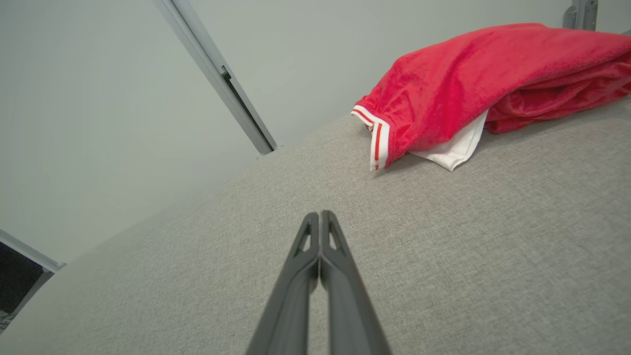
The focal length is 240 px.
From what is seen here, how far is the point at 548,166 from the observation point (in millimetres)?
182

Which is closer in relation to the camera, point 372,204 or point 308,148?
point 372,204

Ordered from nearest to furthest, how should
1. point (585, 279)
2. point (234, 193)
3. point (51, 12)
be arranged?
point (585, 279) < point (234, 193) < point (51, 12)

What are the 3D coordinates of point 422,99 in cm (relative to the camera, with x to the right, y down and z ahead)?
(10.3, -9.4, 23.3)

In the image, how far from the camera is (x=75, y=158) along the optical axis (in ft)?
2.414

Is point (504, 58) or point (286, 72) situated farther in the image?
point (286, 72)

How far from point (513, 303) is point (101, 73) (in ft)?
2.985

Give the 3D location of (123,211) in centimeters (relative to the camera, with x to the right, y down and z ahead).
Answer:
(-68.6, 5.0, 86.6)

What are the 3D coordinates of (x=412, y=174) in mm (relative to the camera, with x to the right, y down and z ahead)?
(94, -22, 233)

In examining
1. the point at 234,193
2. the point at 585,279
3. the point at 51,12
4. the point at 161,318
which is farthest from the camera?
the point at 51,12

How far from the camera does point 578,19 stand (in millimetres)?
650

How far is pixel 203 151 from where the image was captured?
775 millimetres

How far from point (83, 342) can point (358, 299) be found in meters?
0.368

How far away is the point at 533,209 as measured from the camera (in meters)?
0.165

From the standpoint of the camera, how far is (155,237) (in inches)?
15.11

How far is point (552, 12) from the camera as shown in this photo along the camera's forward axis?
2.114ft

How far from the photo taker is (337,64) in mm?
675

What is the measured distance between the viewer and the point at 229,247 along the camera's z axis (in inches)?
10.62

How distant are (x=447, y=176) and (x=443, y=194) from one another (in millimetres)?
22

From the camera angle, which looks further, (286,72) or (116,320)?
(286,72)

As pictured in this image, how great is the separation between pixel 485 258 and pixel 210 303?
22.4cm

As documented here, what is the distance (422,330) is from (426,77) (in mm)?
227

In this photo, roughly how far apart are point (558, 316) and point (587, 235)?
0.058 metres
